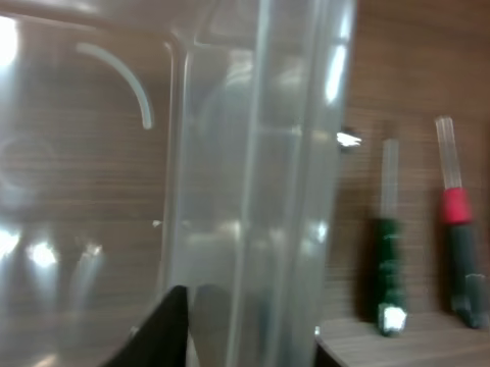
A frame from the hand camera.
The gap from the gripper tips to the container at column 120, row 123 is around 11.0 cm.
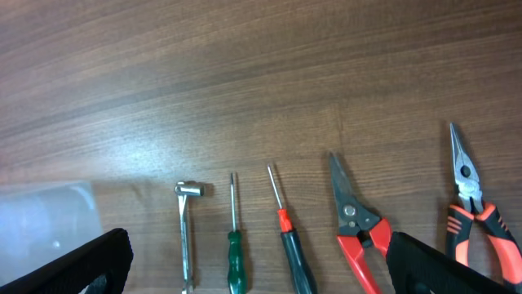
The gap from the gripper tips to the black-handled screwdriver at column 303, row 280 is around 19.2 cm.
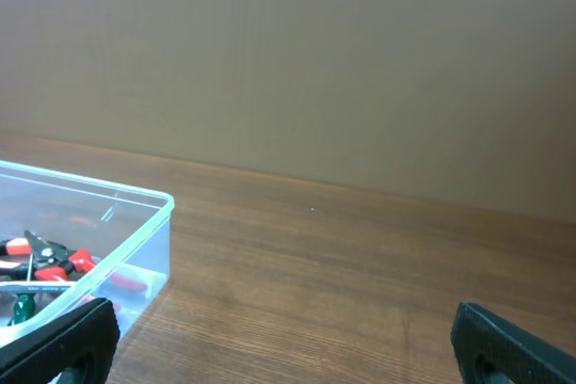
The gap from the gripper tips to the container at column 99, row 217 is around 34.2 cm.
